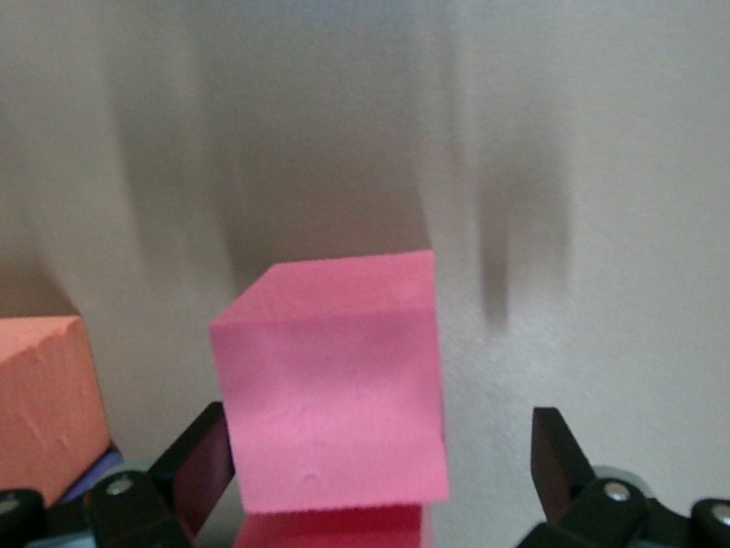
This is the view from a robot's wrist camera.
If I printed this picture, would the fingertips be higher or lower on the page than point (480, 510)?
higher

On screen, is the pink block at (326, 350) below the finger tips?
no

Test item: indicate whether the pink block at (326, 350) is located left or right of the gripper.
left

